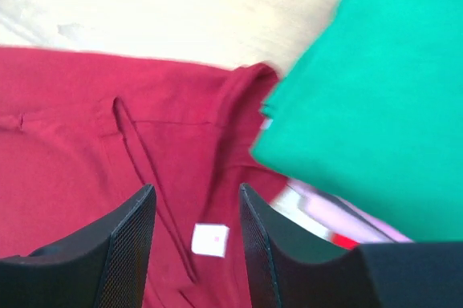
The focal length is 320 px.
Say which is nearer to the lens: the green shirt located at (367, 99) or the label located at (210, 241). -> The green shirt.
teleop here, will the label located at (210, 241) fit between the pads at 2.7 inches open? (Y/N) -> Y.
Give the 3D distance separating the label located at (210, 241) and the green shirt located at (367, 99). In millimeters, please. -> 163 millimeters.
